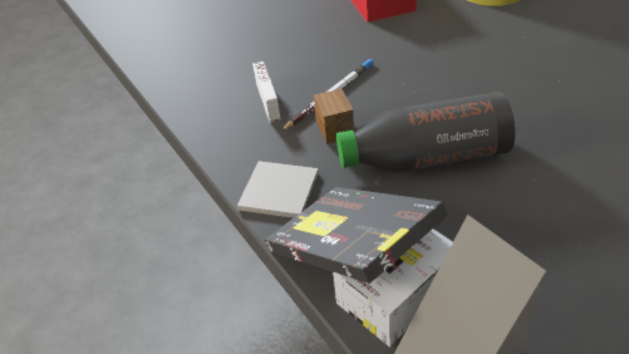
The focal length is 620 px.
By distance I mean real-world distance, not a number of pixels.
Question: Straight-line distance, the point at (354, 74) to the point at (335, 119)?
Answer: 3.9 inches

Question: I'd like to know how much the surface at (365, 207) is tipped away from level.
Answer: 29 deg

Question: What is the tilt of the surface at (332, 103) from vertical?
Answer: 90 deg

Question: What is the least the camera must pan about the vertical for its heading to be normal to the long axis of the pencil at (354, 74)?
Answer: 49 deg

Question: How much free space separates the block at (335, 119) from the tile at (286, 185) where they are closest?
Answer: 1.5 inches

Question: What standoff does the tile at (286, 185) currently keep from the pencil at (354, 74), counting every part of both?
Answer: 1.8 inches

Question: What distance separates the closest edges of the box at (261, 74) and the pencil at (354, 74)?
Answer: 0.4 inches

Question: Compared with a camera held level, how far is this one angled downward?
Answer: 44 deg

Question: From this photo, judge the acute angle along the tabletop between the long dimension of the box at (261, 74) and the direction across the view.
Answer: 75 deg

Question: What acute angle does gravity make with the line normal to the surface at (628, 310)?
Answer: 0 deg

